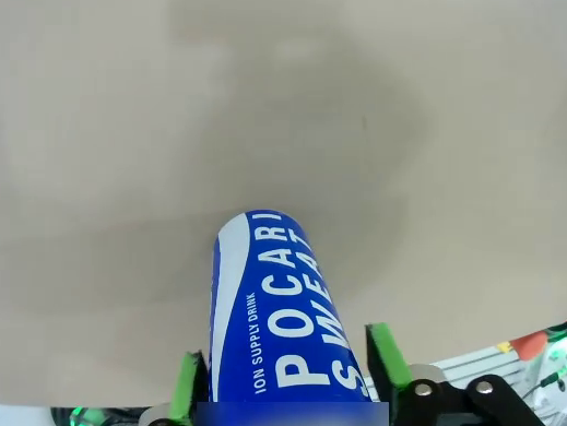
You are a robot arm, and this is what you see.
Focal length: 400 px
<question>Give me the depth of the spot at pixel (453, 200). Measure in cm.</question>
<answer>22 cm.</answer>
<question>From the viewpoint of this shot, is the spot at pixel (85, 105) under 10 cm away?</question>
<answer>No.</answer>
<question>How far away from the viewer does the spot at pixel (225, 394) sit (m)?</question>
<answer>0.10 m.</answer>
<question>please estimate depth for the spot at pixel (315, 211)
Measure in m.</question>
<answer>0.21 m.</answer>
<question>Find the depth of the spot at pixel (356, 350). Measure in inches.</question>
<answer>10 in.</answer>
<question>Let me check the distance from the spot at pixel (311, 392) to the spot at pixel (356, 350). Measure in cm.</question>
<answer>18 cm.</answer>
